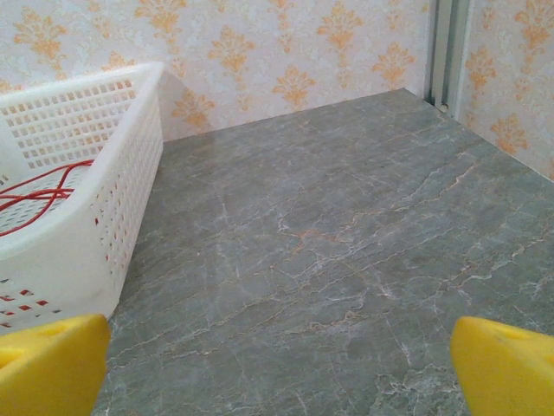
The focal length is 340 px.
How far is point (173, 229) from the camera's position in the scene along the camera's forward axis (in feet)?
1.02

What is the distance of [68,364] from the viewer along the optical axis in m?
0.08

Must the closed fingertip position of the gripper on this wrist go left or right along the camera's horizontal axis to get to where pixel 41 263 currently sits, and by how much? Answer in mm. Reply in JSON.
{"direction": "left", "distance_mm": 120}

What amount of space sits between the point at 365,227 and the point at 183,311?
15.0cm

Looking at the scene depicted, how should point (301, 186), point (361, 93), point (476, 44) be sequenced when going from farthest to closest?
point (361, 93) → point (476, 44) → point (301, 186)

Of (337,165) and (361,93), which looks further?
(361,93)

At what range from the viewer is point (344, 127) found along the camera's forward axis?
0.42 meters

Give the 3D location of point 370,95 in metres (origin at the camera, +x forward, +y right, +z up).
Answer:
(0.488, 0.129, 0.158)

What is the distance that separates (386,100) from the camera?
465 millimetres

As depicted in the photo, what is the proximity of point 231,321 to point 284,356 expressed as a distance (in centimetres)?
4.4

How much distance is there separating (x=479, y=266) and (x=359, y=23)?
352 mm

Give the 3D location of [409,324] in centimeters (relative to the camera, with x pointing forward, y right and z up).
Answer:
(19.6, 7.5, -7.0)

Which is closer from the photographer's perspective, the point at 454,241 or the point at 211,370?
the point at 211,370

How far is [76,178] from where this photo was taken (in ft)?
1.37

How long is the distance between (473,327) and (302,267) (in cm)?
16.6

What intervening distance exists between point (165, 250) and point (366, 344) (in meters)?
0.18

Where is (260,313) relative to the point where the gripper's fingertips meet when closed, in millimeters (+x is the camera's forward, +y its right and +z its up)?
(127, -14, -35)

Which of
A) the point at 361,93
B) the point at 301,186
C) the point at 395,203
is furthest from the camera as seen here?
the point at 361,93

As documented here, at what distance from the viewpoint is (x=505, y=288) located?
204 millimetres

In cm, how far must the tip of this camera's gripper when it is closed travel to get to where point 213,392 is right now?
11.9

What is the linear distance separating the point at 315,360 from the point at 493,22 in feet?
1.35

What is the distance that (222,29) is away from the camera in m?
0.42

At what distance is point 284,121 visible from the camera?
1.522ft

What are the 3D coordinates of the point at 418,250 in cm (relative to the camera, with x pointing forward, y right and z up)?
(23.9, 9.8, -3.2)

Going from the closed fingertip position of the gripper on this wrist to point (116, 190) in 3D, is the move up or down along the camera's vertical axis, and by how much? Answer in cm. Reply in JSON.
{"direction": "up", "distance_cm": 4.5}

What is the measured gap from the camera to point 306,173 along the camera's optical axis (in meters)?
0.35
